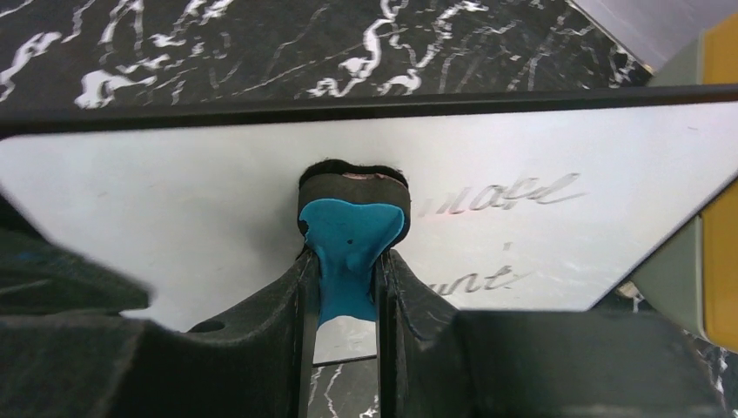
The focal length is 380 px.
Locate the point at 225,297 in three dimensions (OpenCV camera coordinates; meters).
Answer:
(-0.067, 0.039, 0.176)

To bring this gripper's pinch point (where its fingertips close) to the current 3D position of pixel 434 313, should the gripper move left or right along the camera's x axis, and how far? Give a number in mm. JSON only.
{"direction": "right", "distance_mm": 22}

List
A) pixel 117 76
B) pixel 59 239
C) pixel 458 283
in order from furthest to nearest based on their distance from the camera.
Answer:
1. pixel 117 76
2. pixel 458 283
3. pixel 59 239

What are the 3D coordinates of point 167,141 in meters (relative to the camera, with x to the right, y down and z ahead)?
(-0.061, -0.021, 0.112)

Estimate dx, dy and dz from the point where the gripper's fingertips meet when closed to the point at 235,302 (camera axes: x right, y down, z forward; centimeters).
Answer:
(-5.6, 2.6, 3.1)

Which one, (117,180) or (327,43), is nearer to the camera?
(117,180)

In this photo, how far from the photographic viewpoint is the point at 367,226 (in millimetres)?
123

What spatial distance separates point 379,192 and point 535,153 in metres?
0.07

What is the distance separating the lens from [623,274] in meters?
0.23

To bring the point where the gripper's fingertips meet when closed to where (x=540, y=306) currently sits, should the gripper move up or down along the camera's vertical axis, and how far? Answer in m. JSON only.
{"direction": "down", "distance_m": 0.043}

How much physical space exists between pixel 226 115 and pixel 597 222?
173 mm

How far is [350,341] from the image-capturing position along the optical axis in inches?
8.96

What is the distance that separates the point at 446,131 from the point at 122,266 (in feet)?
0.44

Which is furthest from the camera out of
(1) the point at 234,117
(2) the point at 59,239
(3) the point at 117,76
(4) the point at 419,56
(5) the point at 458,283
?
(4) the point at 419,56

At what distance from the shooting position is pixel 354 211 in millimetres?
119

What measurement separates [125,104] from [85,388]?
31.6cm

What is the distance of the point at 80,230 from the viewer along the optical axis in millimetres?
129

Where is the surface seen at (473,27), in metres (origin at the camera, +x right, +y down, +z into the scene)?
(0.096, -0.171, 0.346)

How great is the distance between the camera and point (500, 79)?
345 mm

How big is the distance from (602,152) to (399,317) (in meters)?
0.12

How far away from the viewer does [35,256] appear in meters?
0.12

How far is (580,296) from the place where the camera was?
24.1 cm

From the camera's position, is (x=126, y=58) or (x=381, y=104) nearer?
(x=381, y=104)

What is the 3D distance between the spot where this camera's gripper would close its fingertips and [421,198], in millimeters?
37

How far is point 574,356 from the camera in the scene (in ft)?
0.10

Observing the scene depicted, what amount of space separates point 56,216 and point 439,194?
5.28 inches

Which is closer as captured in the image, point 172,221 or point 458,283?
point 172,221
